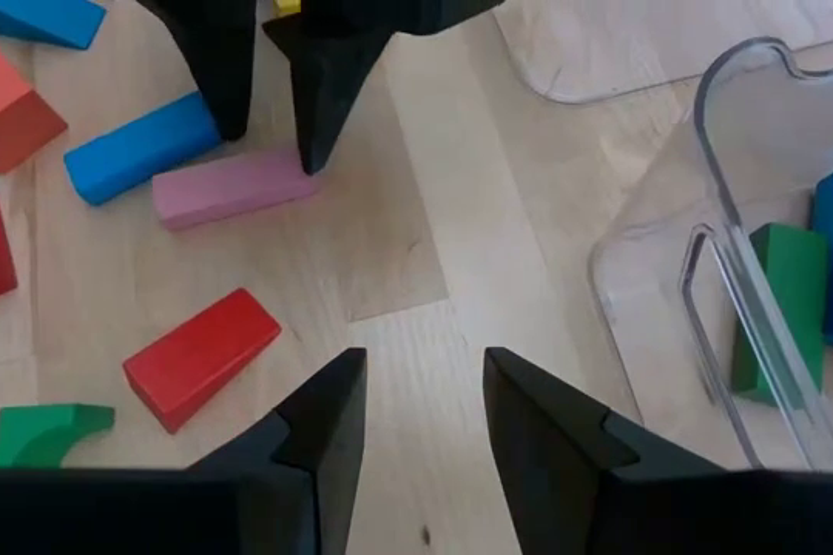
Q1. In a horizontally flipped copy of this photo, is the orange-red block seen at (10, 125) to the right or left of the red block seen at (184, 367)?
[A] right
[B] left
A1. A

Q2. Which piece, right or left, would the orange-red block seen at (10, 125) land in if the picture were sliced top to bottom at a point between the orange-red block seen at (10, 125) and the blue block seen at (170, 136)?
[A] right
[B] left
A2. B

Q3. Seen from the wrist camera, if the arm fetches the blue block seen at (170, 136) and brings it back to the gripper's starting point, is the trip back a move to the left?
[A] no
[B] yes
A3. A

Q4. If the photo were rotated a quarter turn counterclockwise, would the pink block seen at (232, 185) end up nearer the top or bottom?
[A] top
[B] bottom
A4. B

